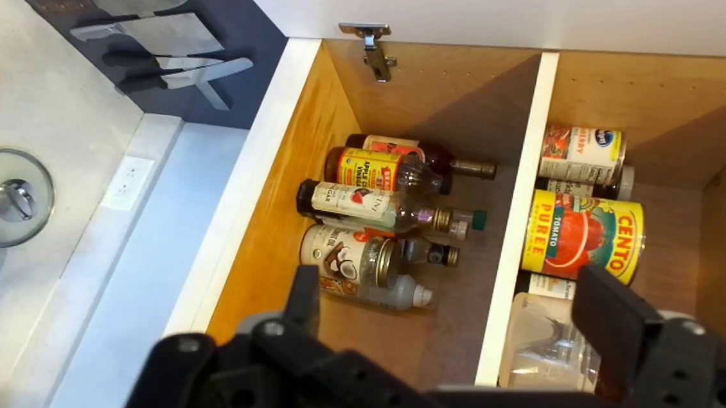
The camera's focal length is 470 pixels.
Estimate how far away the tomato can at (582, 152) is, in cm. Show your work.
Actual size ~ 7.2 cm
Edges: (579, 182), (586, 127)
Apparent size = sqrt((586 - 579)**2 + (182 - 127)**2) = 55 px
Distance = focal length * actual size / apparent size = 470 * 7.2 / 55 = 61.5 cm
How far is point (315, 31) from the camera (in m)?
0.616
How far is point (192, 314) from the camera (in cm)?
51.3
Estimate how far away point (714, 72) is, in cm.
51.2
